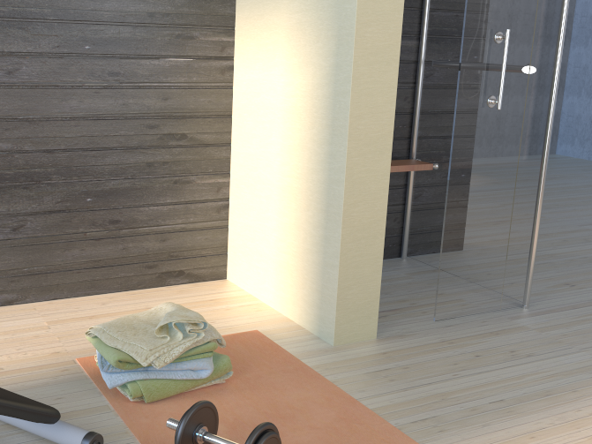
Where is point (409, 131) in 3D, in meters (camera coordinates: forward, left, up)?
(4.02, -0.57, 0.46)

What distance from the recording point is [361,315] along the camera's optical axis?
2.96 metres

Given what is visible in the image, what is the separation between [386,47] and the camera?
2.74m

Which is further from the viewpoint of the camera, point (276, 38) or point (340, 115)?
point (276, 38)

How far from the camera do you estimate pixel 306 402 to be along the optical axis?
245 centimetres

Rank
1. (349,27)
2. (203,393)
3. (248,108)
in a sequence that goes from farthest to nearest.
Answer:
(248,108), (349,27), (203,393)

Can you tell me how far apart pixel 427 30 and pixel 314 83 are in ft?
4.02

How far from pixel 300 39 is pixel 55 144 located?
1.06m

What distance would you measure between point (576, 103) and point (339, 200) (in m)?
6.24

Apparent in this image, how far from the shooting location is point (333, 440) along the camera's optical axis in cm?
223

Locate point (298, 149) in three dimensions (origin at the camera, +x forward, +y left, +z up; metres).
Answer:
(3.02, -0.01, 0.28)

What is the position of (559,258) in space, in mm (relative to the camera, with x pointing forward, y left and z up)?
(4348, -1420, -196)

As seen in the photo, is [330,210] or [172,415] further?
[330,210]

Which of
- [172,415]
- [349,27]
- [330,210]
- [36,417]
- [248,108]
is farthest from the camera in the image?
[248,108]

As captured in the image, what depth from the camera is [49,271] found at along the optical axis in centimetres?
319

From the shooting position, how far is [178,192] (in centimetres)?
341

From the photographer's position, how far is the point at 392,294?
3.56 m

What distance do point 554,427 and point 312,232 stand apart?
1.08m

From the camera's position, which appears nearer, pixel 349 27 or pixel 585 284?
pixel 349 27

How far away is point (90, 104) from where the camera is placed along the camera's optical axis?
312 centimetres

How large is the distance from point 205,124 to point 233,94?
0.18 m

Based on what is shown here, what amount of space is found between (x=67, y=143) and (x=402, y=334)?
5.04 feet

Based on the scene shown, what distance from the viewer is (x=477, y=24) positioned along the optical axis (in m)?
2.97
